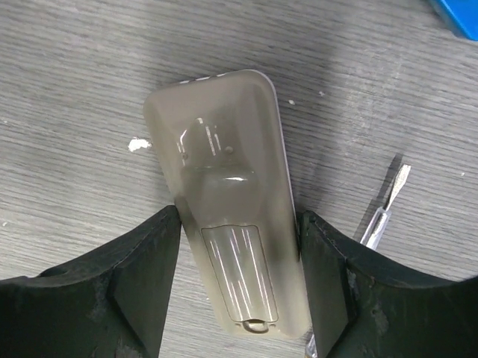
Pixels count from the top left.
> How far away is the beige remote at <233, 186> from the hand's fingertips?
30 mm in a straight line.
